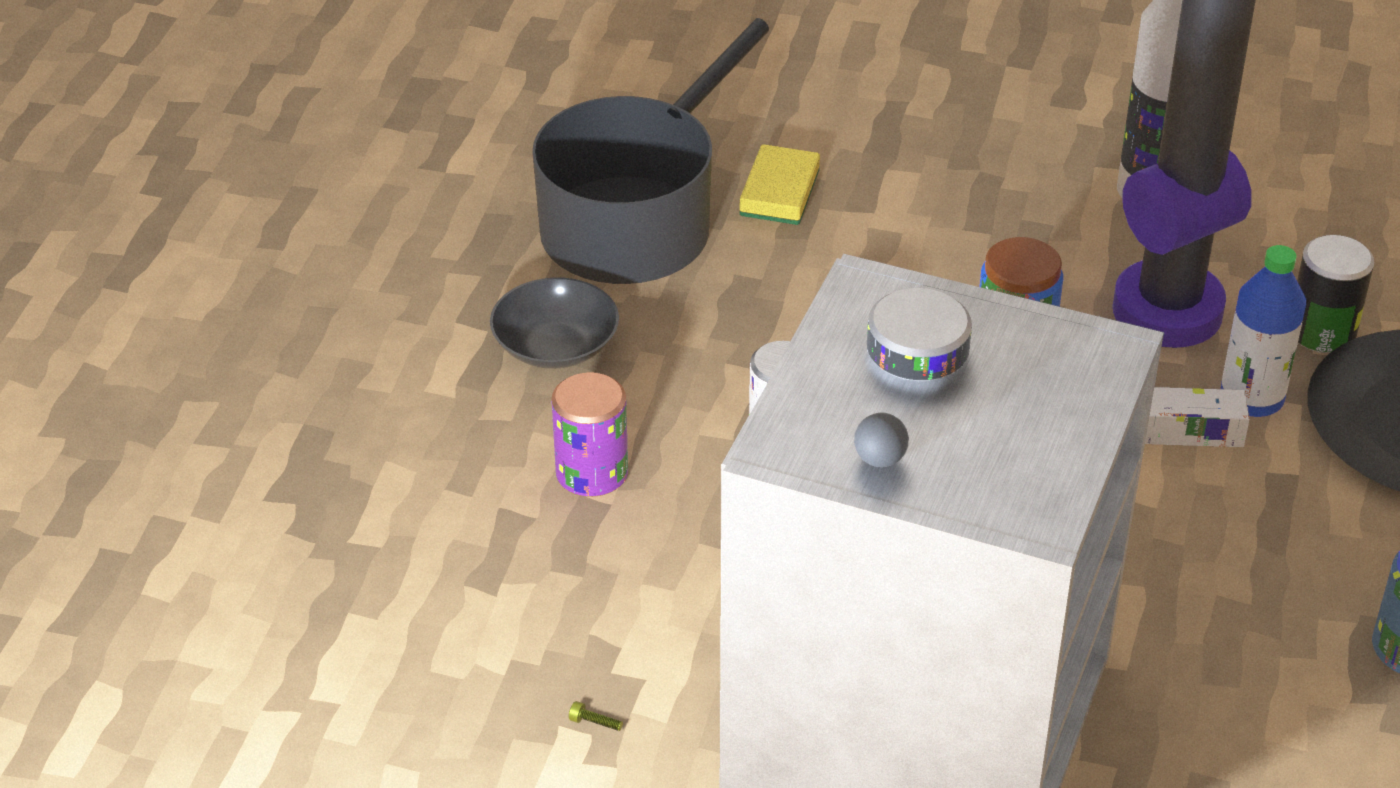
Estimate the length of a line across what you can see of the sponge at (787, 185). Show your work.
Real size: about 7.5 cm
Opposite edges: (747, 179), (811, 189)
Size in pixels = sqrt((811 - 747)^2 + (189 - 179)^2) = 65 px
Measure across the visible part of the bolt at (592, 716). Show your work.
Real size: about 5.0 cm
Opposite edges: (570, 709), (621, 726)
Size in pixels = sqrt((621 - 570)^2 + (726 - 709)^2) = 54 px
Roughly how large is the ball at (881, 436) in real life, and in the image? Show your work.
Real size: about 4.2 cm
Opposite edges: (881, 412), (881, 466)
Size in pixels = 466 - 412 = 54 px
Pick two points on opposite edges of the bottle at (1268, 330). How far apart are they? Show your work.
Real size: about 6.7 cm
Opposite edges: (1233, 323), (1298, 337)
Size in pixels = sqrt((1298 - 1233)^2 + (337 - 323)^2) = 66 px
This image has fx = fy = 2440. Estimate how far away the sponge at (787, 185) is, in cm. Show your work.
Depth = focal length * real size / size in pixels = 2440 * 7.5 / 65 = 281.5 cm
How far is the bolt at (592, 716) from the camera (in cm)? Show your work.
Depth = focal length * real size / size in pixels = 2440 * 5.0 / 54 = 225.9 cm
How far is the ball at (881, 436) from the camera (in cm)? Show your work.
Depth = focal length * real size / size in pixels = 2440 * 4.2 / 54 = 189.8 cm
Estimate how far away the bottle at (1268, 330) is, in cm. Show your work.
Depth = focal length * real size / size in pixels = 2440 * 6.7 / 66 = 247.7 cm
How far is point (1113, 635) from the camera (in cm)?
233.1
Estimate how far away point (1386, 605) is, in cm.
226.8
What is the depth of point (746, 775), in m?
2.16
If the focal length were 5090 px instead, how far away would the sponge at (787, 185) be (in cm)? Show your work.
Depth = focal length * real size / size in pixels = 5090 * 7.5 / 65 = 587.3 cm
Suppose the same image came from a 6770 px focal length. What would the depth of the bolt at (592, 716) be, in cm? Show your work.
Depth = focal length * real size / size in pixels = 6770 * 5.0 / 54 = 626.9 cm
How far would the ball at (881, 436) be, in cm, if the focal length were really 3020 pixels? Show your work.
Depth = focal length * real size / size in pixels = 3020 * 4.2 / 54 = 234.9 cm
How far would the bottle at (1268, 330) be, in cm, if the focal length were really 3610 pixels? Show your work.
Depth = focal length * real size / size in pixels = 3610 * 6.7 / 66 = 366.5 cm
